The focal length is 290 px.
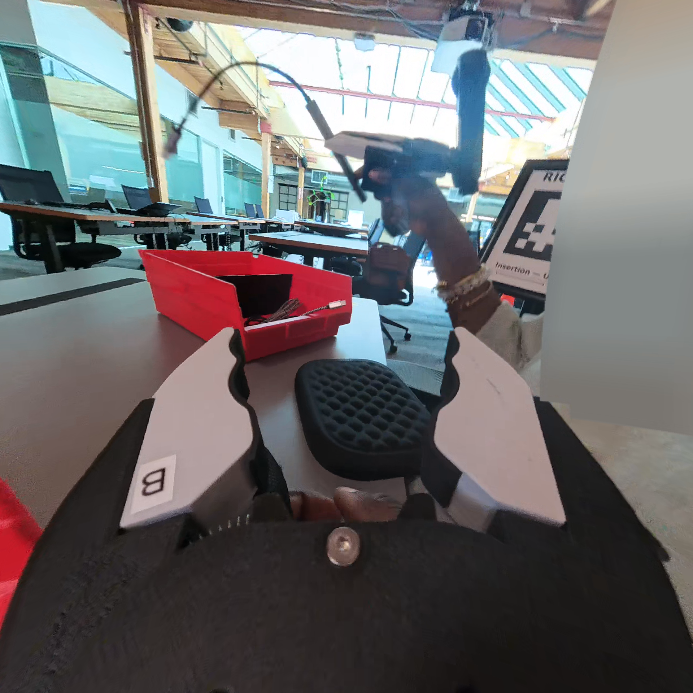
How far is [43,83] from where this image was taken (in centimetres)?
371.7

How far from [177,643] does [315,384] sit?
0.269 meters

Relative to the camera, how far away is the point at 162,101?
5000 mm

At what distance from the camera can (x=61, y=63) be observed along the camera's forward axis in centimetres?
381.9

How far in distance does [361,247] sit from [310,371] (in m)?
1.746

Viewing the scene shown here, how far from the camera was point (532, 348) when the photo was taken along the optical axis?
1.231 ft

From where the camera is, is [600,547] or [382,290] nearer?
[600,547]

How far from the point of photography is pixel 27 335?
37.4 centimetres

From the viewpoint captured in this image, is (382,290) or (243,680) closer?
(243,680)

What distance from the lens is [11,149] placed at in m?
3.886

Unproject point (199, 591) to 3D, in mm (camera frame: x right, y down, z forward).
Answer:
(-23, 37, 44)

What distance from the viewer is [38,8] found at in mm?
3449

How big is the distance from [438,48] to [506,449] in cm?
420.4

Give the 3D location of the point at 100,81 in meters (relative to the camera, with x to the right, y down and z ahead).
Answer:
(-3.599, -3.885, 4.255)

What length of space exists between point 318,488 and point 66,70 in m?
6.461

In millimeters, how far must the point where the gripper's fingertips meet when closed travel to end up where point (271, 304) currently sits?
413

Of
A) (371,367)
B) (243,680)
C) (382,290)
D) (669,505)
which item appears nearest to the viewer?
(243,680)

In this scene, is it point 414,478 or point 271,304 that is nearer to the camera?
point 414,478

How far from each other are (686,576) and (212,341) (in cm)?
21.7

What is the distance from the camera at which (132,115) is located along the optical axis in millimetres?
4628

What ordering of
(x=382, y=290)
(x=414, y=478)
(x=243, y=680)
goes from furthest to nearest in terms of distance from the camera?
(x=382, y=290)
(x=414, y=478)
(x=243, y=680)

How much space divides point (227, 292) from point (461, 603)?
1.117 ft

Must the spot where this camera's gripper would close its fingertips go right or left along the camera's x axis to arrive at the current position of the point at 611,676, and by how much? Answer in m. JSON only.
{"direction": "right", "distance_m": 0.035}

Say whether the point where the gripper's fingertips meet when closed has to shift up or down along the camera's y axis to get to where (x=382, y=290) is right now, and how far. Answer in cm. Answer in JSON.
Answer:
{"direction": "up", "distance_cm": 42.7}

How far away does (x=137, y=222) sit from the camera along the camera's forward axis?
7.953 ft

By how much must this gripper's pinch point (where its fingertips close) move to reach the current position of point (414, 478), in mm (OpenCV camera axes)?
(16, 34, -90)

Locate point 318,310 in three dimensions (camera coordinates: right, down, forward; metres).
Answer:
(-0.041, -0.052, 0.424)
